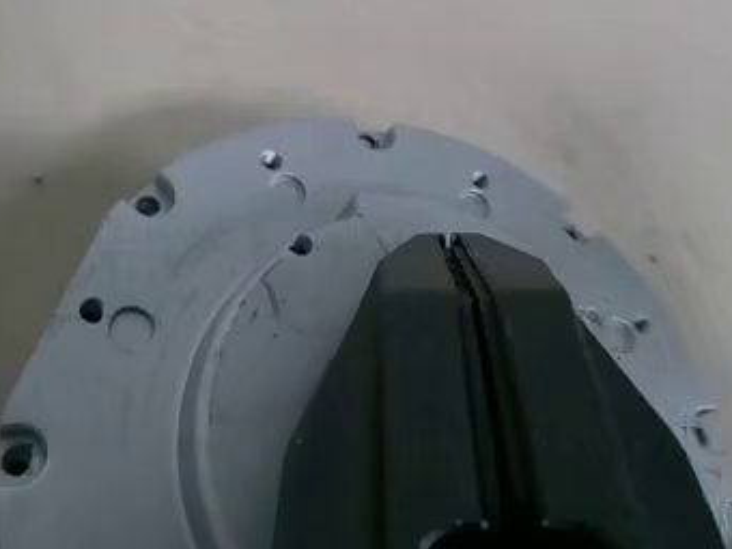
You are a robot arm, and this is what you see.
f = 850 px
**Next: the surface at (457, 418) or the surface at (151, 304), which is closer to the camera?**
The surface at (457, 418)

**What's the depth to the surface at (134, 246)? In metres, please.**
0.097 m

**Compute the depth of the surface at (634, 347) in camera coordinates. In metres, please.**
0.116 m

